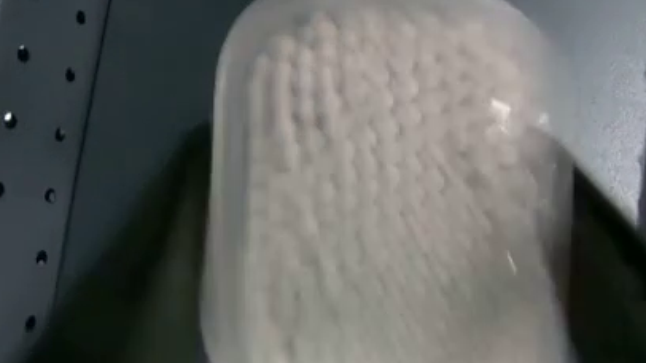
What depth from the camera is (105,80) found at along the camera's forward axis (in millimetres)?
222

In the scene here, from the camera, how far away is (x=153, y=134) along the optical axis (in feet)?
0.70

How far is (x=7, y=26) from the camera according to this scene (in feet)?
0.59

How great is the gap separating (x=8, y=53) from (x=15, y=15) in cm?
1.4

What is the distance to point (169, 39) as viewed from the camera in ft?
0.71

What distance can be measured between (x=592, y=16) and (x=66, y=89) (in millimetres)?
199

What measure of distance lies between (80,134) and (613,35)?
207 millimetres

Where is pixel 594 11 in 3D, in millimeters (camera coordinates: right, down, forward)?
(92, -57, 172)

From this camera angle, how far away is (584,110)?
171 millimetres

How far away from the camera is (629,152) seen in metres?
0.17

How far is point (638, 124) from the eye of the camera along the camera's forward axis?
0.551 ft

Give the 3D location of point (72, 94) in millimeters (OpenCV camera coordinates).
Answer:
(-103, -36, 213)

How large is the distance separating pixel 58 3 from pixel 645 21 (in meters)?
0.21

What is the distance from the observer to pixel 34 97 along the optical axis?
196 millimetres

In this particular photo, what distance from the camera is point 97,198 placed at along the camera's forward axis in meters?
0.22

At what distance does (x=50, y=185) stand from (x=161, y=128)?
49mm

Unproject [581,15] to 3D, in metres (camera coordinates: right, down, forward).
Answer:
(0.088, -0.056, 0.173)
